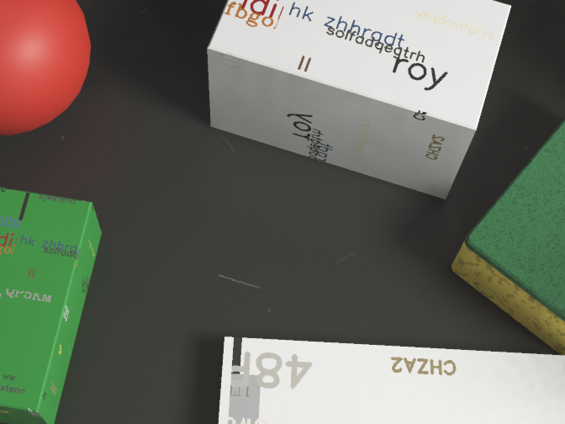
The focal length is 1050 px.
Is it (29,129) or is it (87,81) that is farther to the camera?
(87,81)

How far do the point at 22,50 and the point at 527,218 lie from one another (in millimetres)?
236

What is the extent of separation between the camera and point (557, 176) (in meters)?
0.481

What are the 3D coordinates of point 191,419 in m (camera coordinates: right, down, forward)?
(-0.041, 0.092, 0.469)

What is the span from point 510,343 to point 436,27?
0.493 feet

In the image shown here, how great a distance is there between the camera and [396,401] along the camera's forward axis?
46.1 cm

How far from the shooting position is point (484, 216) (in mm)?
472

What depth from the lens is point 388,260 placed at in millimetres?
503

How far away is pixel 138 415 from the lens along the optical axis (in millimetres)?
468

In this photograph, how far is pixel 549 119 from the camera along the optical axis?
0.538m

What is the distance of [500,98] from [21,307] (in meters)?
0.262

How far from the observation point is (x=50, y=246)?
0.459 m

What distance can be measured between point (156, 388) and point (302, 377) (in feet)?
0.218

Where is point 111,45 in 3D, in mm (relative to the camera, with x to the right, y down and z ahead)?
(-88, -86, 545)

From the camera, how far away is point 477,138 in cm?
53.2
